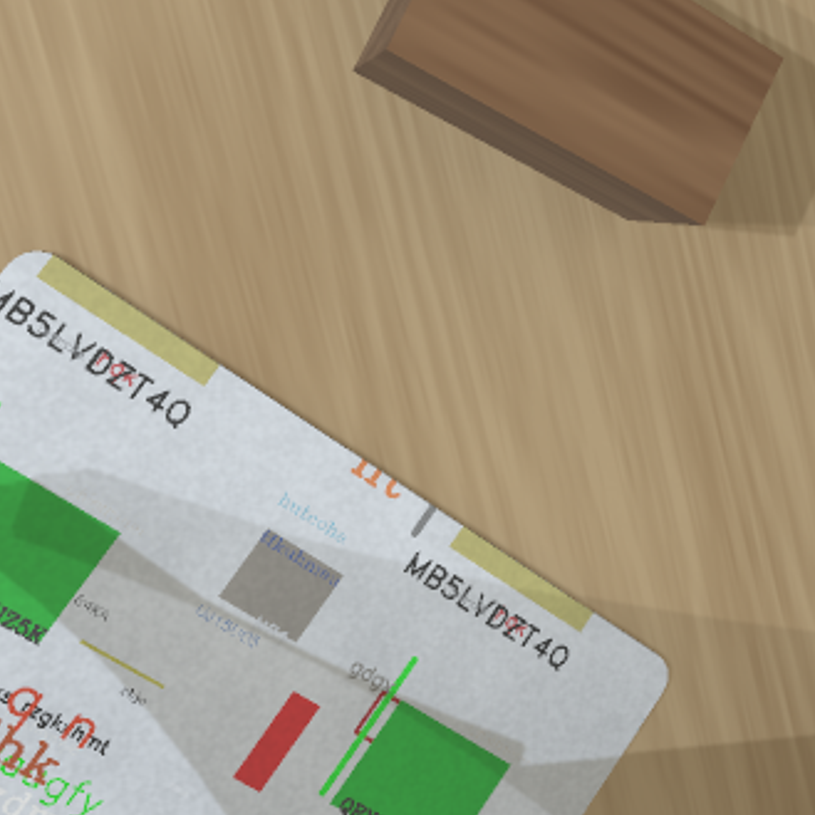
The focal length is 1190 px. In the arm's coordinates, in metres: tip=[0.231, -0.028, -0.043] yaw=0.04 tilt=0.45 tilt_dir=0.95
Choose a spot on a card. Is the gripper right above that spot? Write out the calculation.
Card: pixel (189, 630)
Going straight down, the gripper lands at: (452, 468)
Gap right in the picture ≈ -0.028 m
Gap up in the picture ≈ -0.015 m
Picture right, in the arm's axes = (cos(yaw), sin(yaw)) = (cos(0.04), sin(0.04)) = (0.999, 0.040)
Picture up, in the arm's axes = (-sin(yaw), cos(yaw)) = (-0.040, 0.999)
Move = gap right × picture right + gap up × picture up = -0.028 × (0.999, 0.040) + (-0.015) × (-0.040, 0.999) = (-0.027, -0.016) m
New position = tip + move = (0.231, -0.028) + (-0.027, -0.016) = (0.204, -0.044) m
Length of the move = √((-0.027)² + (-0.016)²) = 0.031 m
Lined up (within 0.02 m)? 0.031 ≥ 0.02, so no
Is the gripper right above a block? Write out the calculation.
Block: pixel (568, 58)
Going straight down, the gripper lands at: (452, 468)
Gap right in the picture ≈ 0.006 m
Gap up in the picture ≈ 0.043 m
Picture right, in the arm's axes = (cos(yaw), sin(yaw)) = (cos(0.04), sin(0.04)) = (0.999, 0.040)
Picture up, in the arm's axes = (-sin(yaw), cos(yaw)) = (-0.040, 0.999)
Move = gap right × picture right + gap up × picture up = 0.006 × (0.999, 0.040) + 0.043 × (-0.040, 0.999) = (0.004, 0.043) m
New position = tip + move = (0.231, -0.028) + (0.004, 0.043) = (0.235, 0.015) m
Length of the move = √(0.004² + 0.043²) = 0.043 m
Lined up (within 0.02 m)? 0.043 ≥ 0.02, so no
